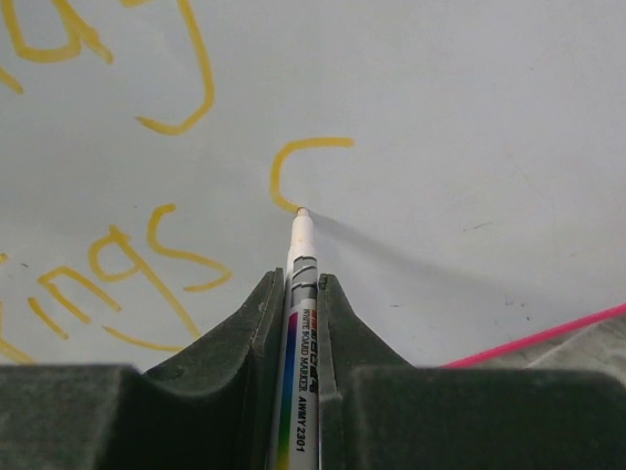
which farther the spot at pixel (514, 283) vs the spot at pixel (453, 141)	spot at pixel (514, 283)
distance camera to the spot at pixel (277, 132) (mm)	155
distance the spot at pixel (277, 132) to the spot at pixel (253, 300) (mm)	60
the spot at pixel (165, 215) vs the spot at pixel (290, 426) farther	spot at pixel (165, 215)
